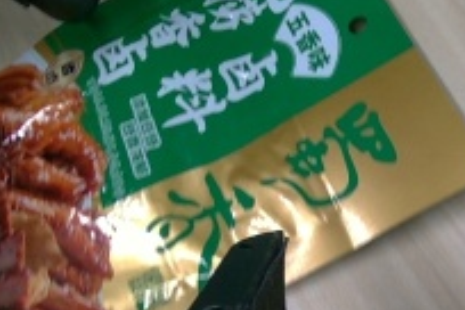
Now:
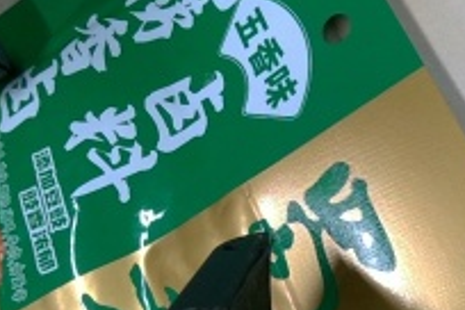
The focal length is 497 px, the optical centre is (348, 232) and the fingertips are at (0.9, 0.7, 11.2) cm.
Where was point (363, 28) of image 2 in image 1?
[375, 24]
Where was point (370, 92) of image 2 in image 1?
[379, 61]
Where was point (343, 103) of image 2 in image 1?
[361, 68]
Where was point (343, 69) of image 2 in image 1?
[361, 48]
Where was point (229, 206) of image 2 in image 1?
[281, 132]
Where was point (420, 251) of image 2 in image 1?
[414, 150]
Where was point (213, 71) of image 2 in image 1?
[269, 50]
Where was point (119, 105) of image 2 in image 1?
[200, 68]
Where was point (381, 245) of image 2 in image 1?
[388, 148]
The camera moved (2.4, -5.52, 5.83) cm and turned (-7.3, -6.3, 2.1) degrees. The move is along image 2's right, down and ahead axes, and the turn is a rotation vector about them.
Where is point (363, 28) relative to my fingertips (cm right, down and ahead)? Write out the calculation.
Same point in image 1: (375, 24)
Lens distortion: small
Without the rotation = (375, 24) rotated by (7.3, 6.3, -2.1) degrees = (425, -60)
Disparity in y = -60 - 28 = -88 px
Pixels from centre = -60 - 232 = -292 px
Depth = (focal length × move down - pixels from centre × move ahead) / disparity = (497 × (-5.52) - (-292) × 5.83) / (-88) = (-2743.44 - (-1702.36)) / (-88) = -1041.08 / (-88) = 11.8 cm
Right of the camera = (x - centre x) × depth / focal length = (363 - 348) × 11.8 / 497 = 0.4 cm
Down from the camera = (y - centre y) × depth / focal length = (28 - 232) × 11.8 / 497 = -4.8 cm
Offset = (right, down, depth) - fingertips = (0.4, -4.8, 11.8) - (0.9, 0.7, 11.2) = (-0.5, -5.5, 0.6) cm
Would the fingertips close on that exact spot? no
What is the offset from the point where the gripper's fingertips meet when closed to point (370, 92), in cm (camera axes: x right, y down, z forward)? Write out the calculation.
Same point in image 1: (379, 61)
Lens distortion: small
Without the rotation = (379, 61) rotated by (7.3, 6.3, -2.1) degrees = (430, -18)
Disparity in y = -18 - 92 = -110 px
Pixels from centre = -18 - 232 = -250 px
Depth = (focal length × move down - pixels from centre × move ahead) / disparity = (497 × (-5.52) - (-250) × 5.83) / (-110) = (-2743.44 - (-1457.5)) / (-110) = -1285.94 / (-110) = 11.7 cm
Right of the camera = (x - centre x) × depth / focal length = (370 - 348) × 11.7 / 497 = 0.5 cm
Down from the camera = (y - centre y) × depth / focal length = (92 - 232) × 11.7 / 497 = -3.3 cm
Offset = (right, down, depth) - fingertips = (0.5, -3.3, 11.7) - (0.9, 0.7, 11.2) = (-0.4, -4.0, 0.5) cm
Would the fingertips close on that exact spot? no
